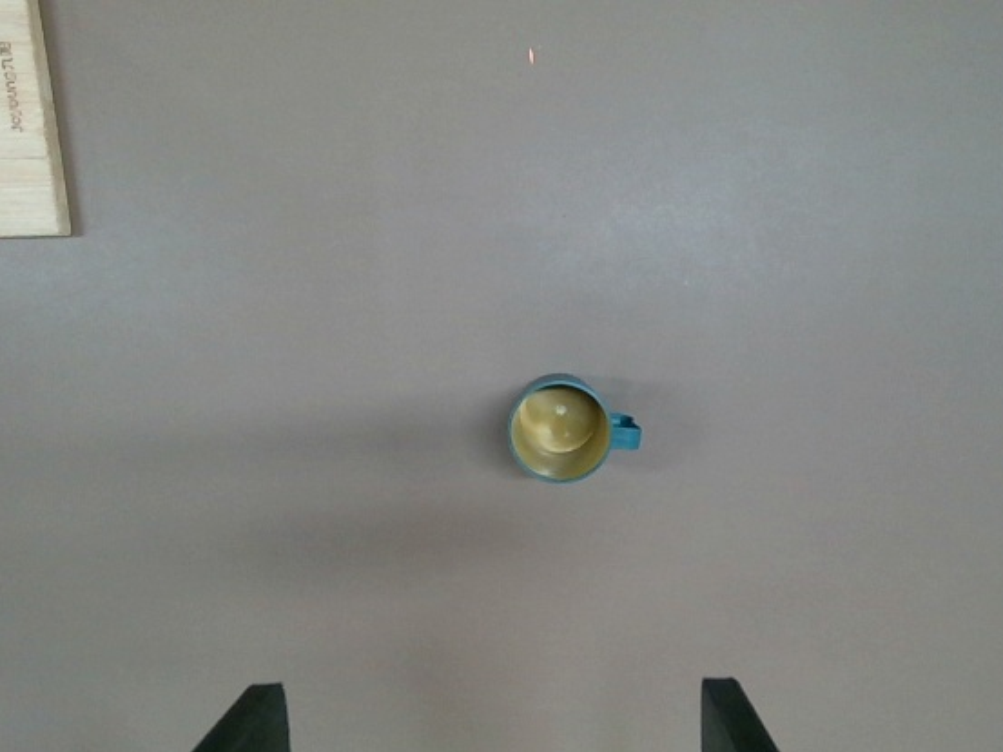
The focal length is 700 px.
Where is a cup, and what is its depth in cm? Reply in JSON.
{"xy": [563, 430], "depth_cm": 64.1}
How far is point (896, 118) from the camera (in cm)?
58.5
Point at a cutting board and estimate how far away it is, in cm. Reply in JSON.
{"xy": [11, 180], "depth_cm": 61.5}
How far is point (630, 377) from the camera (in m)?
0.636
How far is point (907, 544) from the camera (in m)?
0.656
